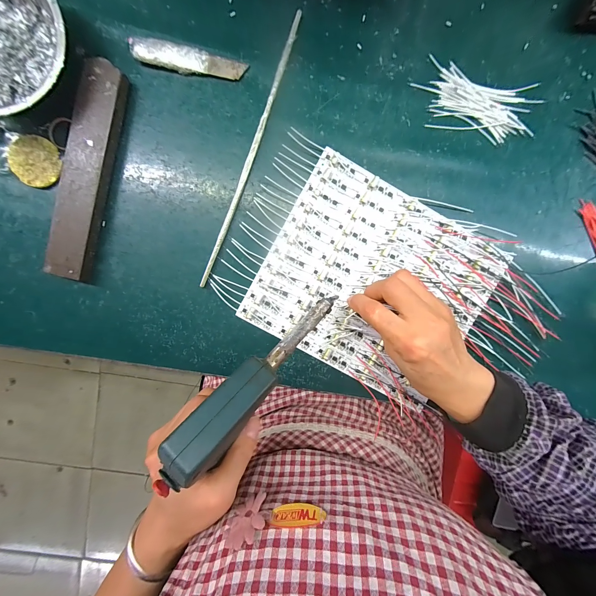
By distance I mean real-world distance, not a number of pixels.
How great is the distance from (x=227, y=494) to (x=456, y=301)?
27.7 centimetres

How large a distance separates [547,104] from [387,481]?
412mm

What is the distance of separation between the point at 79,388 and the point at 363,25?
1354 mm

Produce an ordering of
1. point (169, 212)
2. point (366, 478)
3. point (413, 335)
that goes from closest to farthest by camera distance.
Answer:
point (413, 335)
point (366, 478)
point (169, 212)

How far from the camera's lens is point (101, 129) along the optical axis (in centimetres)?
23.5

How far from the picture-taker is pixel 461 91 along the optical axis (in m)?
0.263

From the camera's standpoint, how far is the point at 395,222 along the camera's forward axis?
0.889ft

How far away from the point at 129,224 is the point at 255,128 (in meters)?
0.159

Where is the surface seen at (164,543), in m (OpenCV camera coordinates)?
(-0.111, 0.204, 0.215)

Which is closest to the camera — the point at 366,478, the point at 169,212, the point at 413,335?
the point at 413,335

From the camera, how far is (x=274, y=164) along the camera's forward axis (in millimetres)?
257

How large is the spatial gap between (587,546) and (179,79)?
55.6 centimetres

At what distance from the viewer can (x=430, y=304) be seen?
0.217 m

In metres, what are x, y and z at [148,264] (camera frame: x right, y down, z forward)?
(-0.156, -0.035, 0.268)

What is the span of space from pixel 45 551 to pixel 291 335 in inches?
71.03

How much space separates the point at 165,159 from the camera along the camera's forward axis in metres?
0.256

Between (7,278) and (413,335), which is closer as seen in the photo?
(413,335)

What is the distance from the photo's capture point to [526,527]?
10.37 inches

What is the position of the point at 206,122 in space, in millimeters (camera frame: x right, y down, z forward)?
(-90, -173, 255)

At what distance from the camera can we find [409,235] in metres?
0.273

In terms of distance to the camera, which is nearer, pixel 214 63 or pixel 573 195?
pixel 214 63

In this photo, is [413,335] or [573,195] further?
[573,195]

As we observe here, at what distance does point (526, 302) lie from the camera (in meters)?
0.279
